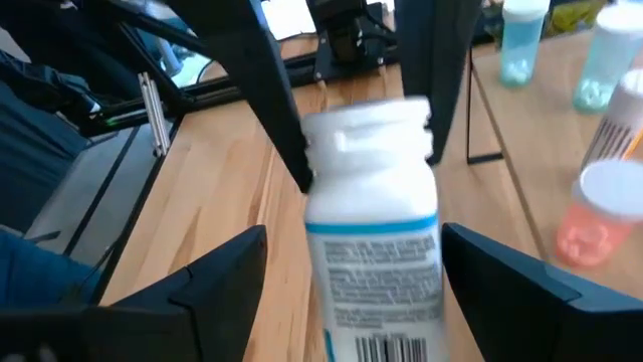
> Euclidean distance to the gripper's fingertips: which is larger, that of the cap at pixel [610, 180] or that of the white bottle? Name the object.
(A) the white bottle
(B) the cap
B
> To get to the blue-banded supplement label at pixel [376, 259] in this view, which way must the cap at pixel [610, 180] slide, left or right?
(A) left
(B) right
A
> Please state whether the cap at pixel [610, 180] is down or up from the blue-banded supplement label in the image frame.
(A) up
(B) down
A
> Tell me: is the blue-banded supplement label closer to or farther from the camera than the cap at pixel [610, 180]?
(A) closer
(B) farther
A
